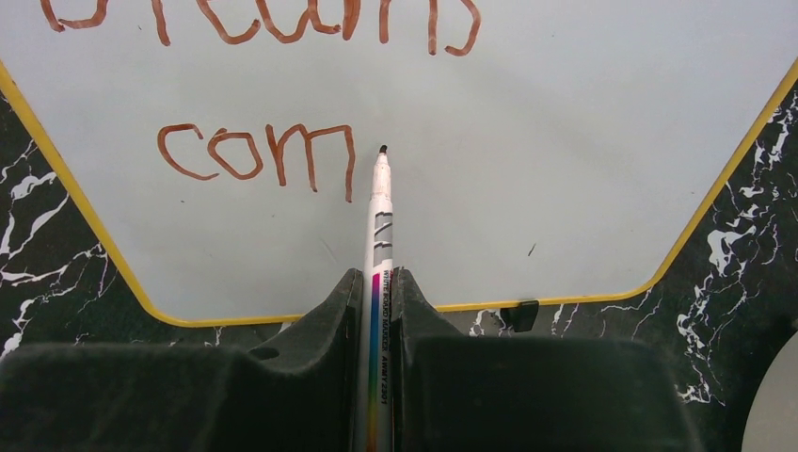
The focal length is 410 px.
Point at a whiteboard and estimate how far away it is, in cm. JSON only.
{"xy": [564, 127], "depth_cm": 19.9}
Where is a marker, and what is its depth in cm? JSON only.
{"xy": [377, 432], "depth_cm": 9.9}
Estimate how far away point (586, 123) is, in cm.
19.9
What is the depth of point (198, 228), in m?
0.22
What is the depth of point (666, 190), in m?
0.23
